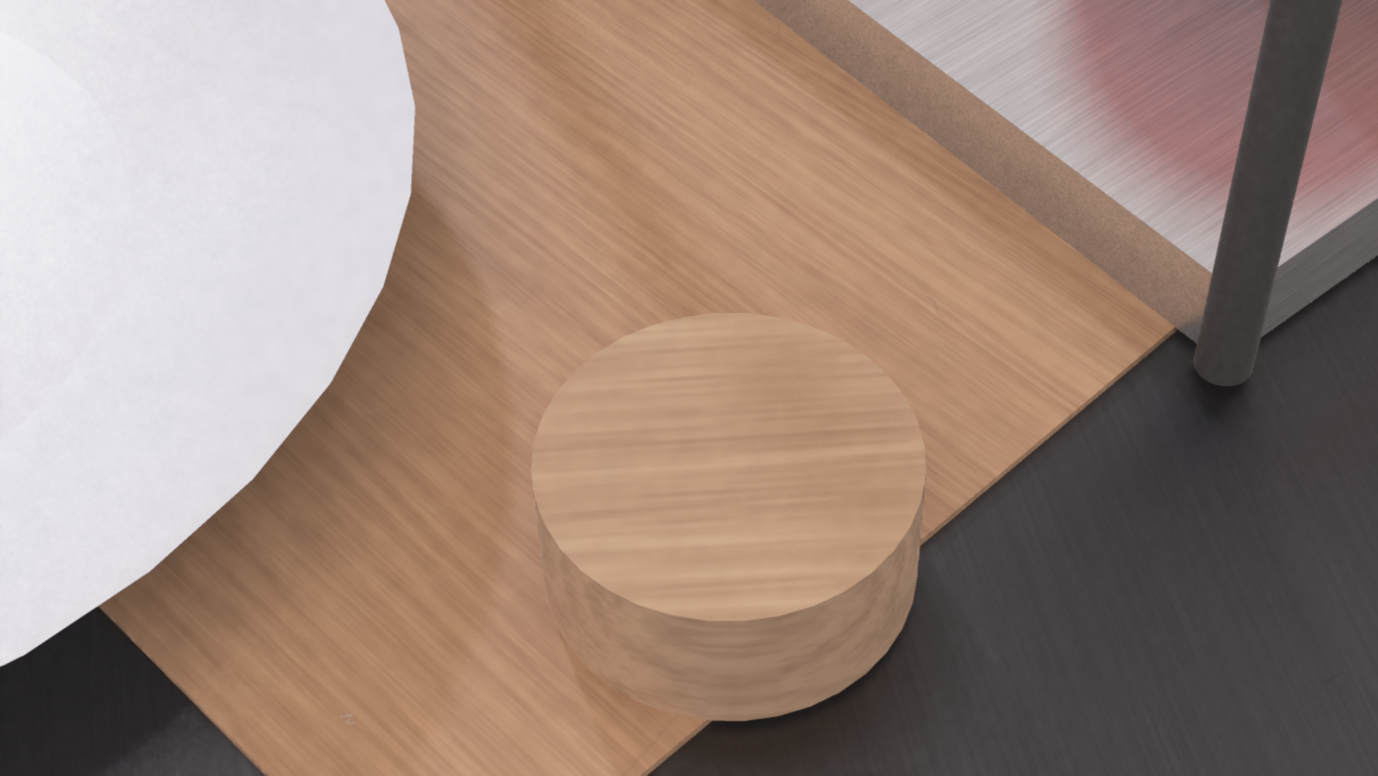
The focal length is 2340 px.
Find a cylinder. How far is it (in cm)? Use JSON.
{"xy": [729, 514], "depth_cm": 28.7}
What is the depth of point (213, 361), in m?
0.316
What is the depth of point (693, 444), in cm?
29.4
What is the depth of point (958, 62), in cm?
35.0
